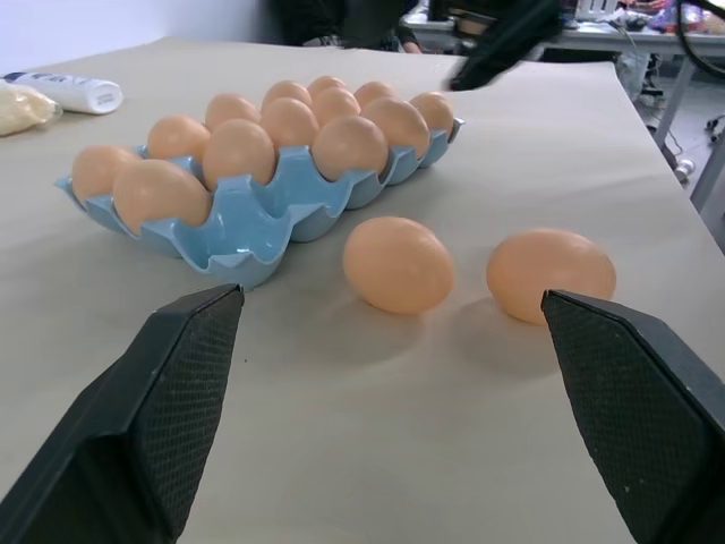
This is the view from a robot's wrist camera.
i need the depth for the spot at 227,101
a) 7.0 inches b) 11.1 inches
b) 11.1 inches
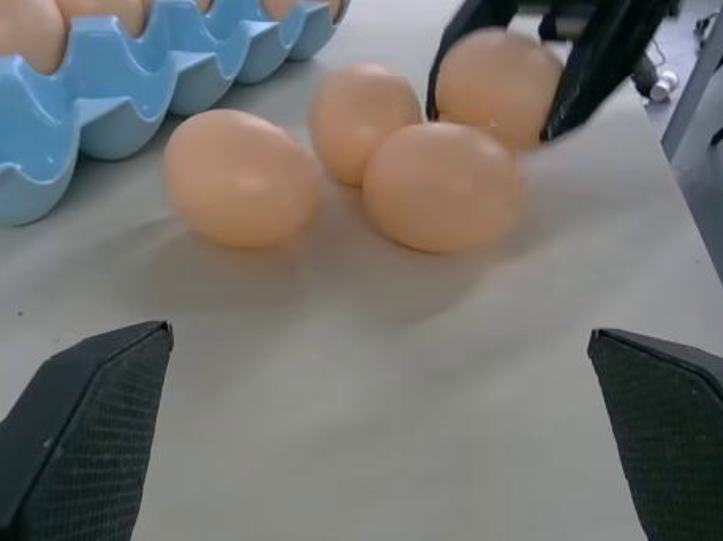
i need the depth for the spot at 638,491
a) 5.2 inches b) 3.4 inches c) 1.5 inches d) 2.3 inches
b) 3.4 inches
